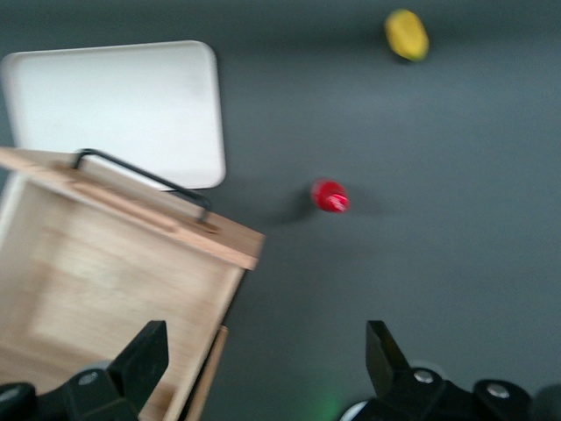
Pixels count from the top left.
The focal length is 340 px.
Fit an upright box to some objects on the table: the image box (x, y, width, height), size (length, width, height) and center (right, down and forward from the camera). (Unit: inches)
- red bottle: [311, 179, 39, 34]; [1.9, 1.5, 7.5]; [3.0, -1.2, 22.7] in
- yellow block: [385, 9, 44, 52]; [3.7, 2.3, 1.9]; [8.7, -12.2, 23.8] in

